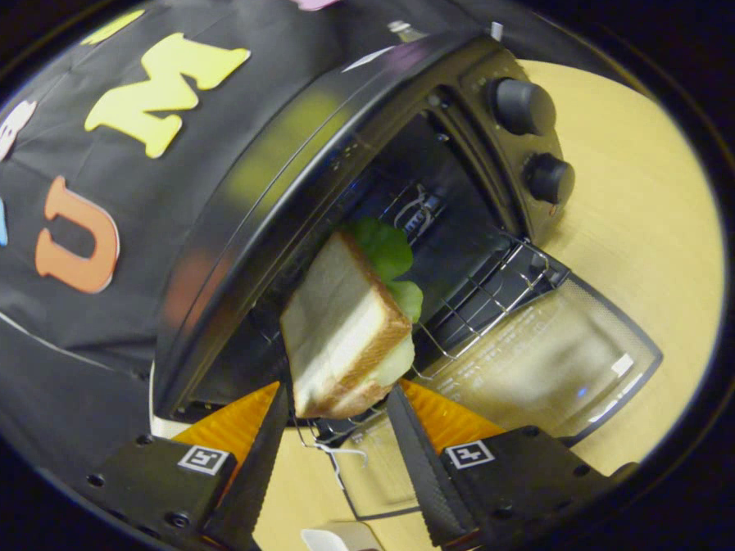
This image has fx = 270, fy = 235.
How long would a straight line from the point at 493,357 to the point at 196,432 be, in centimeters? Format: JSON
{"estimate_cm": 22.1}
Next: the point at 493,357 or the point at 551,209, which is closer to the camera? Format: JSON
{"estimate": "point at 551,209"}
What's the depth of the point at 481,388 in this frame, in centimeters? Format: JSON
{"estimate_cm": 19.6}
What distance is the point at 196,432 from the camera at, in centimeters? Format: JSON
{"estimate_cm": 7.5}
need distance the point at 551,209 to the point at 369,449
Report lengths in centimeters. Format: JSON
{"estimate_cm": 30.5}
